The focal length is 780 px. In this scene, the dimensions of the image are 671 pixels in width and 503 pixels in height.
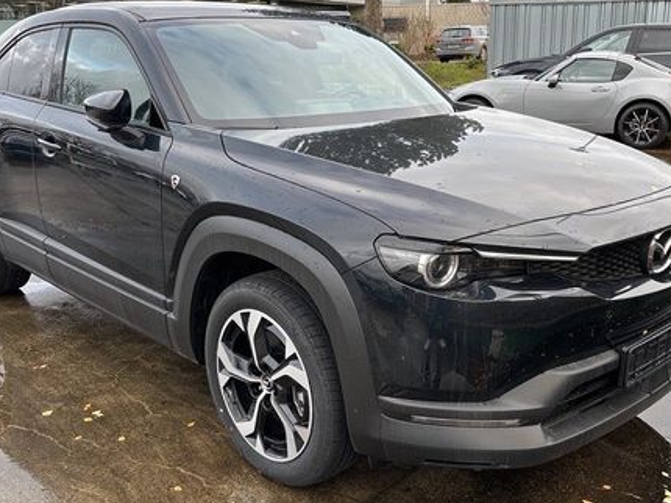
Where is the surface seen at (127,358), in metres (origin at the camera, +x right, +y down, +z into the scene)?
(-1.11, 0.57, 4.24)

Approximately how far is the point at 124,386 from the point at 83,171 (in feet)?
3.50

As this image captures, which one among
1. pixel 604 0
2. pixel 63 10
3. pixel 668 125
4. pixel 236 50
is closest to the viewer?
pixel 236 50

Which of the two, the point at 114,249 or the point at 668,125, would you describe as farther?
the point at 668,125

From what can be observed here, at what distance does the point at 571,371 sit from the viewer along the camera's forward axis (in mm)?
2422

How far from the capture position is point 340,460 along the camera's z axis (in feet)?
9.10

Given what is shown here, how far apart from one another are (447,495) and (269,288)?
1.06 metres

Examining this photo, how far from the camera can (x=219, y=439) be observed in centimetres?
340

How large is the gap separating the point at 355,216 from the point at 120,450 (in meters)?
1.58

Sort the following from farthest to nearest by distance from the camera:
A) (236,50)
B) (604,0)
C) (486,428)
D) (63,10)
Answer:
(604,0) → (63,10) → (236,50) → (486,428)

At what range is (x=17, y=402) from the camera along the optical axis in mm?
3760

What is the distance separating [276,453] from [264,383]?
0.96 ft

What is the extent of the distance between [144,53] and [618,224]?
2.15m

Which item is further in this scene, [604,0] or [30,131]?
[604,0]

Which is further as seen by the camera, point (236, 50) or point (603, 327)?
point (236, 50)

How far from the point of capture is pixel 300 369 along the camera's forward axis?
2746 millimetres

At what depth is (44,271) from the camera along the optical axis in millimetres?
4199

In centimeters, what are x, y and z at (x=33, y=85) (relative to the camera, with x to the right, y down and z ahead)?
(-164, -91, 433)

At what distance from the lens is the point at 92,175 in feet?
12.0

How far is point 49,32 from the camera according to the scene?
4.34 m

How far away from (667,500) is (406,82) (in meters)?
2.39

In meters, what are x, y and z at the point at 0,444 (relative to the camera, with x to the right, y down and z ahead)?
(-1.42, 0.82, 3.40)

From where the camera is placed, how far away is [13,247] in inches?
176
